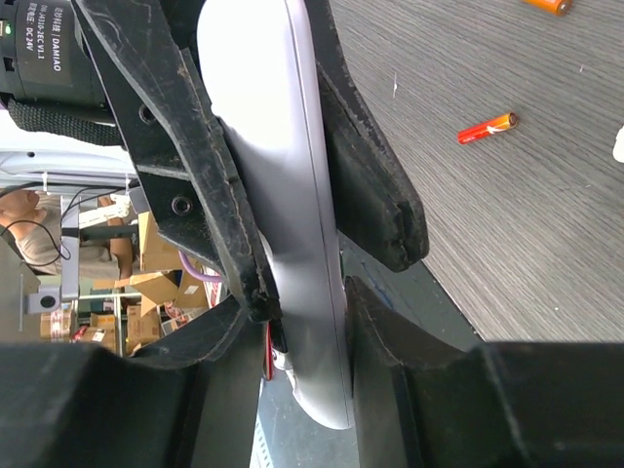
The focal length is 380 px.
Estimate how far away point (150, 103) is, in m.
0.08
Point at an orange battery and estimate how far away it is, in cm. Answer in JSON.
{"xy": [508, 121], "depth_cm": 25.0}
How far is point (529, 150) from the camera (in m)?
0.25
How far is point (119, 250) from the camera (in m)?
1.28
